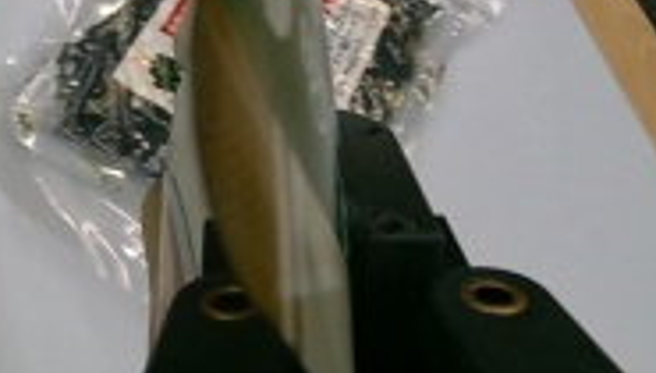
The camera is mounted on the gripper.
Prompt: Give me the depth of the spot at pixel (33, 150).
a. 0.304 meters
b. 0.483 meters
Response: a. 0.304 meters

Prompt: Give me the depth of the spot at pixel (473, 225).
a. 0.049 meters
b. 0.193 meters
c. 0.384 meters
d. 0.097 meters
Response: c. 0.384 meters

Prompt: Give me the depth of the spot at pixel (445, 182).
a. 0.792 meters
b. 0.387 meters
Response: b. 0.387 meters

Prompt: Give me the depth of the spot at pixel (455, 175).
a. 0.391 meters
b. 0.556 meters
Response: a. 0.391 meters

Prompt: Give me the depth of the spot at pixel (15, 143).
a. 0.578 meters
b. 0.307 meters
Response: b. 0.307 meters

Prompt: Give me the depth of the spot at pixel (352, 232).
a. 0.025 meters
b. 0.014 meters
c. 0.084 meters
d. 0.046 meters
Response: c. 0.084 meters

Prompt: I want to know how far the spot at pixel (420, 317) is from the camera.
a. 0.075 meters
b. 0.028 meters
c. 0.045 meters
Response: a. 0.075 meters

